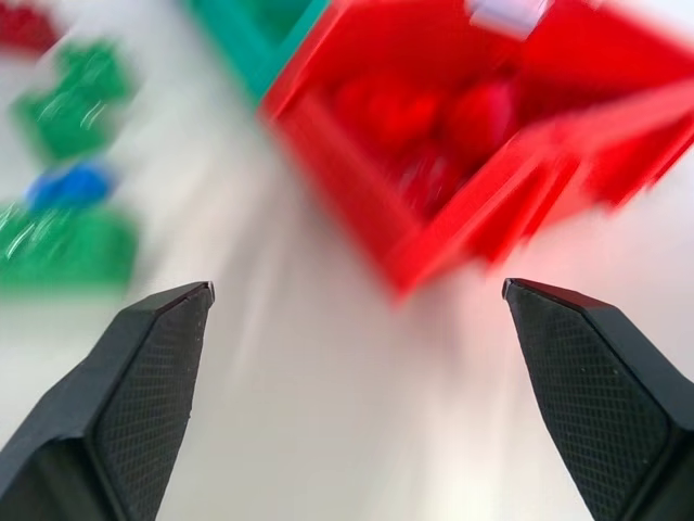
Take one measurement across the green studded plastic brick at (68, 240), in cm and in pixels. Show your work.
Physical size ≈ 3.1 cm
Edge pixels: (68, 211), (68, 289)
Apparent size = 289 - 211 = 78 px
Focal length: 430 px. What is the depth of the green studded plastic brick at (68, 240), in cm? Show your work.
Distance = focal length · physical size / apparent size = 430 · 3.1 / 78 = 17.1 cm
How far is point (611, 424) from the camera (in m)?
0.065
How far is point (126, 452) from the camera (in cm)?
6.0
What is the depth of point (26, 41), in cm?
24.3
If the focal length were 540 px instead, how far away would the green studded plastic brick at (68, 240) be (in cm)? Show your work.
Distance = focal length · physical size / apparent size = 540 · 3.1 / 78 = 21.5 cm
